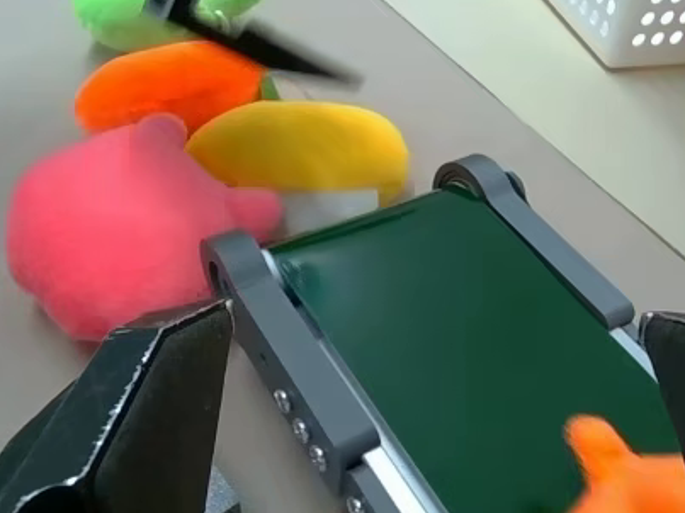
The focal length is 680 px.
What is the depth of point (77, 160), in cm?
26.2
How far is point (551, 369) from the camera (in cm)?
21.2
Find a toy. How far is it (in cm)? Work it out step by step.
Pixel: (113, 216)
Edge pixels: (10, 271), (227, 187)
Apparent size = sqrt((227 - 10)^2 + (271 - 187)^2) = 233 px
Real size: about 8.7 cm
Depth = focal length * real size / apparent size = 680 * 8.7 / 233 = 25.4 cm
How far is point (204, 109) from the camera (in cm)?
33.0
